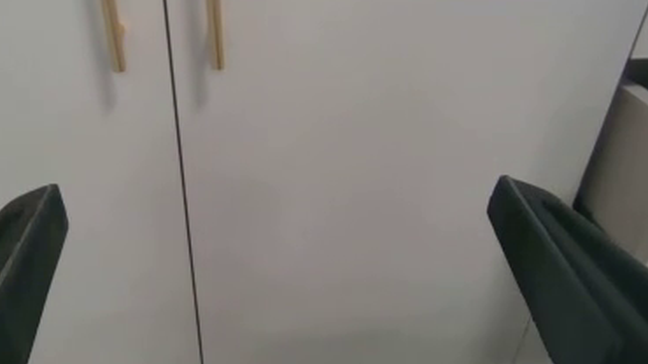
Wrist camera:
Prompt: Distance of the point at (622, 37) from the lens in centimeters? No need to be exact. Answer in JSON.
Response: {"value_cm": 55}

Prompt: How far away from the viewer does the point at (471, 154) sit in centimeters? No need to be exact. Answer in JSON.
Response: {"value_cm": 59}

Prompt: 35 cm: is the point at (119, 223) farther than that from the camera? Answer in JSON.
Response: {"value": true}

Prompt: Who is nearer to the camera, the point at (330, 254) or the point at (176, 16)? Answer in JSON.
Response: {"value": "point at (176, 16)"}

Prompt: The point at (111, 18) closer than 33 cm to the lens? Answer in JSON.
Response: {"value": false}

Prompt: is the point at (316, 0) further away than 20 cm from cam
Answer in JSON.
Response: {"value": true}

